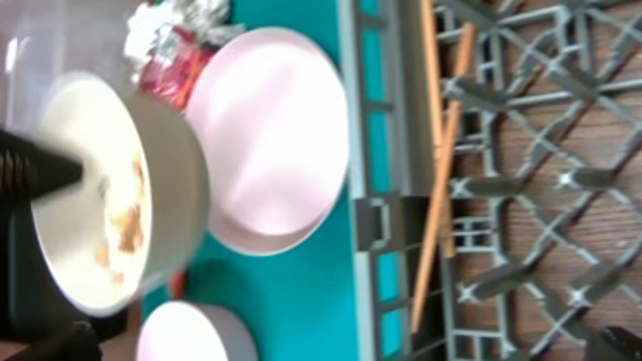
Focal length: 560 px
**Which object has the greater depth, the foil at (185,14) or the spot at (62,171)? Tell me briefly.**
Looks like the foil at (185,14).

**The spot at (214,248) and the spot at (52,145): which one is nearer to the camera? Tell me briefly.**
The spot at (52,145), by the look of it.

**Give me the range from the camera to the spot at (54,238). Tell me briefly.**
Roughly 328 mm from the viewpoint.

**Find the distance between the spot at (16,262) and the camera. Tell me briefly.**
Somewhere near 748 mm.

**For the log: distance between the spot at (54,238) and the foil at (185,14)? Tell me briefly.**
Roughly 264 mm.

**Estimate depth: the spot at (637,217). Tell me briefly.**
304 mm or so.

